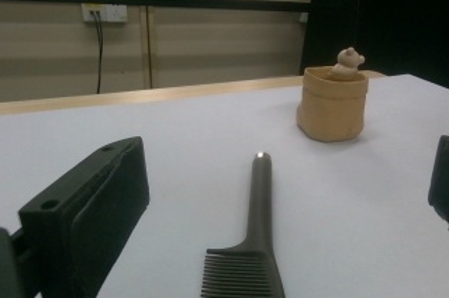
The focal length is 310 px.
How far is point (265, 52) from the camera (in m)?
1.811
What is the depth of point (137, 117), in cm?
37.9
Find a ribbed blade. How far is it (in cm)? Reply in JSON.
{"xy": [237, 276], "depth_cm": 18.7}
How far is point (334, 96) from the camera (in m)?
0.341
